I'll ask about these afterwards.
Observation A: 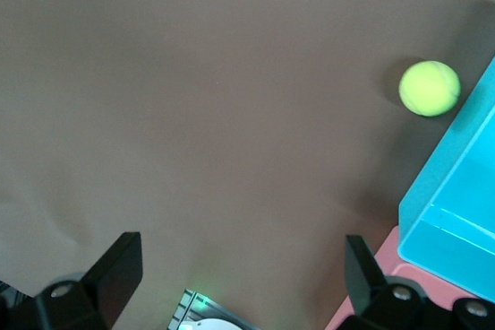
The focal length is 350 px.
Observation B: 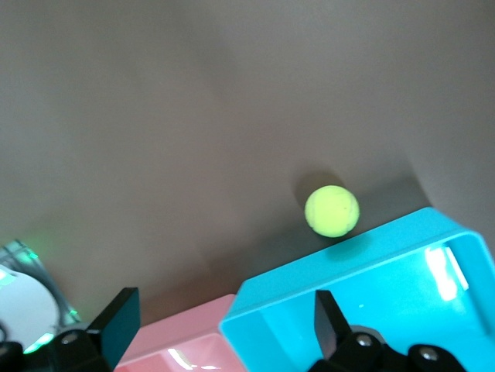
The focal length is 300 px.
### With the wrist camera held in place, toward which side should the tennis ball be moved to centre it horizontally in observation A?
Left.

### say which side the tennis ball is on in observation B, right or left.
Right.

